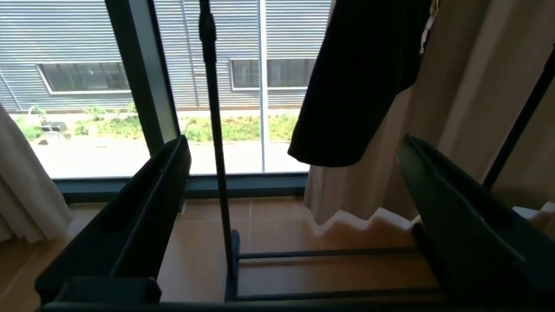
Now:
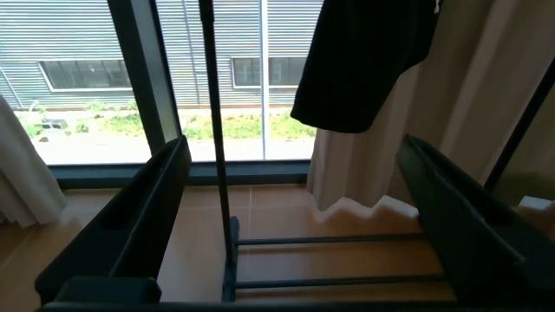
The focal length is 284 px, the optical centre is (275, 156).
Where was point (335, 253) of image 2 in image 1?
[332, 265]
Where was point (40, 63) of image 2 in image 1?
[39, 66]
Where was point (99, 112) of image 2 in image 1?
[98, 114]
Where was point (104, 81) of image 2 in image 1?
[103, 83]
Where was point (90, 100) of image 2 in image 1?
[89, 103]
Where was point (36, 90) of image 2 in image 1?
[35, 93]
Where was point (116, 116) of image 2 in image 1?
[116, 118]
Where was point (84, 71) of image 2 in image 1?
[83, 74]
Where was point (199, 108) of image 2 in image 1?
[198, 110]
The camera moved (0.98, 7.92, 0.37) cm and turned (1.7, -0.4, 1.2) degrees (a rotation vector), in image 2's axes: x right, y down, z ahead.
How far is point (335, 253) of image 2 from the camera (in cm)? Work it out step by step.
Same point in image 1: (332, 265)
Lens distortion: small
With the camera's turn undone = (332, 265) rotated by (-1.7, 0.4, -1.2) degrees = (337, 274)
Parallax in y = 274 - 253 = 21 px
Pixels from centre = 274 - 156 = 118 px
Depth = (focal length × move down - pixels from centre × move ahead) / parallax = (284 × 7.92 - 118 × 0.37) / 21 = (2249.28 - 43.66) / 21 = 2205.62 / 21 = 105.0 cm
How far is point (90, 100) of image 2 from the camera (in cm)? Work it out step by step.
Same point in image 1: (89, 103)
Lens distortion: small
With the camera's turn undone = (89, 103) rotated by (-1.7, 0.4, -1.2) degrees = (92, 116)
Parallax in y = 116 - 100 = 16 px
Pixels from centre = 116 - 156 = -40 px
Depth = (focal length × move down - pixels from centre × move ahead) / parallax = (284 × 7.92 - (-40) × 0.37) / 16 = (2249.28 - (-14.8)) / 16 = 2264.08 / 16 = 141.5 cm
